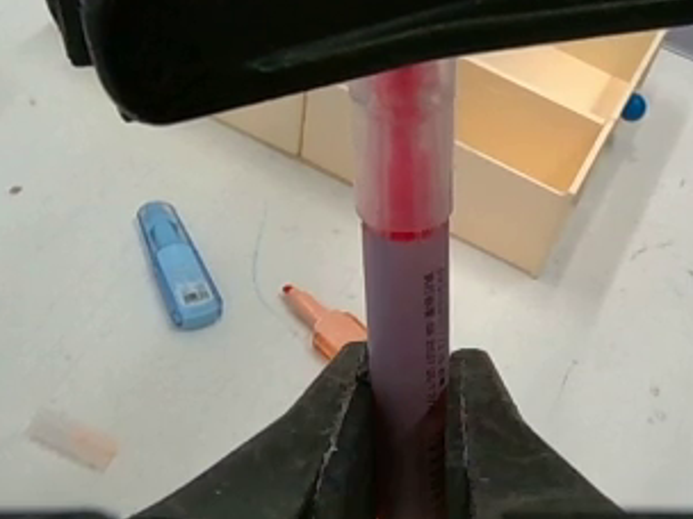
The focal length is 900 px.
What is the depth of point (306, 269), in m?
0.509
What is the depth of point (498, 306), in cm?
52.0
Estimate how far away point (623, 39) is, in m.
0.652
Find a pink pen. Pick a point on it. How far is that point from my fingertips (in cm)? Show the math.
Where the fingertips would meet: pixel (417, 368), depth ≈ 14.9 cm
Pink pen: pixel (404, 105), depth ≈ 10.2 cm
Forward = object depth − fingertip depth = 10.2 − 14.9 = -4.7 cm
Right of the fingertips ≈ 0.0 cm
Down from the fingertips ≈ -3.5 cm
Distance = √(forward² + right² + down²) = √((-4.7)² + 0.0² + (-3.5)²) = 5.9 cm
